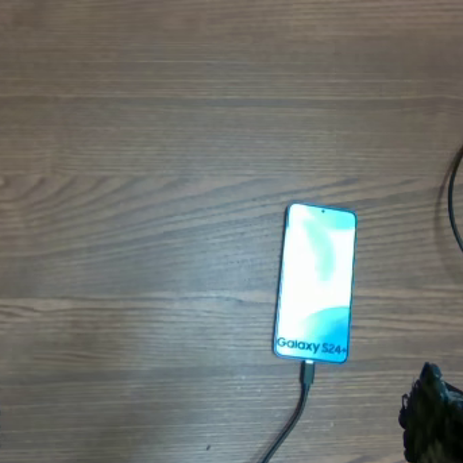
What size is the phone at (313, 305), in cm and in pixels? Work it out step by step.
Real size ≈ 15.6 cm
Edges: (310, 359), (320, 207)
Size in pixels = √((320 - 310)² + (359 - 207)²) = 152 px
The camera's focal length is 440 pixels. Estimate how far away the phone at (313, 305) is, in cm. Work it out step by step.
Distance from the camera = focal length × real size / size in pixels = 440 × 15.6 / 152 = 45.2 cm
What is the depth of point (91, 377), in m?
0.413
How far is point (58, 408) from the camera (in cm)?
40.5
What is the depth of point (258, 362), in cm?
43.2
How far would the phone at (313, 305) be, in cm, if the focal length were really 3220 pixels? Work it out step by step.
Distance from the camera = focal length × real size / size in pixels = 3220 × 15.6 / 152 = 330.5 cm
